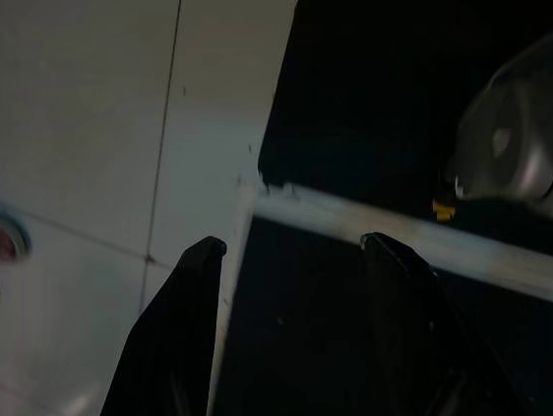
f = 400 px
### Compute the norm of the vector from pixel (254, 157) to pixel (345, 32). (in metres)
0.243

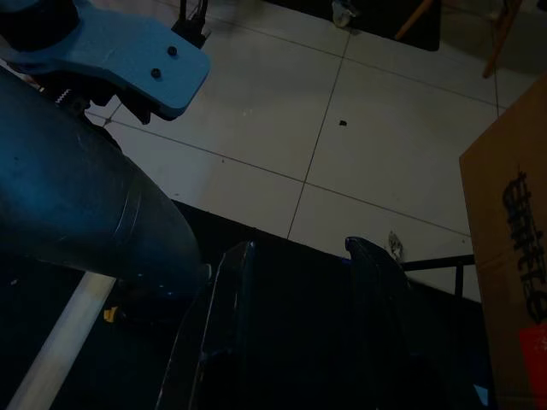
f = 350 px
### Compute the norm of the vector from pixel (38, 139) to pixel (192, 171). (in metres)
0.778

